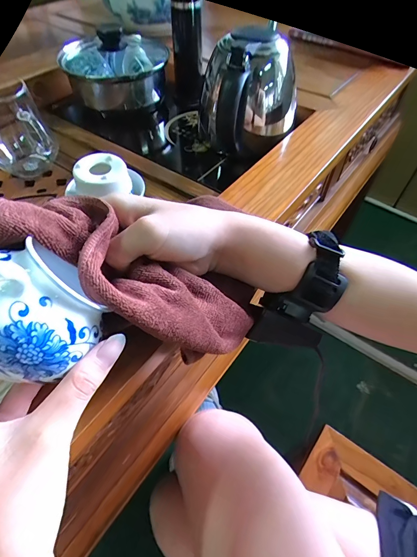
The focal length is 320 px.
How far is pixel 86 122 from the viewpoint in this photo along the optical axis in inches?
20.80

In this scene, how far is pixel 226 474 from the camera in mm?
289

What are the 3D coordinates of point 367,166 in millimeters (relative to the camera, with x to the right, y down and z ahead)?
(350, -245, 712)

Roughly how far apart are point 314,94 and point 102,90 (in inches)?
13.29

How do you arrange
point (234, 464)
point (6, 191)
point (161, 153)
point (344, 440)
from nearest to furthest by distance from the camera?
1. point (234, 464)
2. point (6, 191)
3. point (344, 440)
4. point (161, 153)

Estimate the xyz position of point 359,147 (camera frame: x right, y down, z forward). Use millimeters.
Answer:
(284, -247, 609)

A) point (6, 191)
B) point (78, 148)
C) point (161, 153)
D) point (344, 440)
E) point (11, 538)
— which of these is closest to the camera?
point (11, 538)

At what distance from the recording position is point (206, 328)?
0.205 metres

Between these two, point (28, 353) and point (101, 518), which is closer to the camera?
point (28, 353)

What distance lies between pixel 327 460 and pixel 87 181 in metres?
0.510

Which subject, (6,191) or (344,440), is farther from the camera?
(344,440)

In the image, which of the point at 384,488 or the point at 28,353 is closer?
the point at 28,353

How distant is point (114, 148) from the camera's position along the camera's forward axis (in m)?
0.453

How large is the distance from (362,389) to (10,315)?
116.2 centimetres

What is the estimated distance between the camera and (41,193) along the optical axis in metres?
0.409

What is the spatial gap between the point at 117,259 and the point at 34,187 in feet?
0.955

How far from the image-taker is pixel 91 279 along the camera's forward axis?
0.168 metres

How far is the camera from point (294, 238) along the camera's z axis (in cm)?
25.1

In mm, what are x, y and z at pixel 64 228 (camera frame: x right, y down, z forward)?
(-81, -28, 182)

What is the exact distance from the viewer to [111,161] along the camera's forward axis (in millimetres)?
346

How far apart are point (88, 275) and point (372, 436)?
115.1 cm

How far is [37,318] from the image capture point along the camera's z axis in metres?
0.149

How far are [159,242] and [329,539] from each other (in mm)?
324
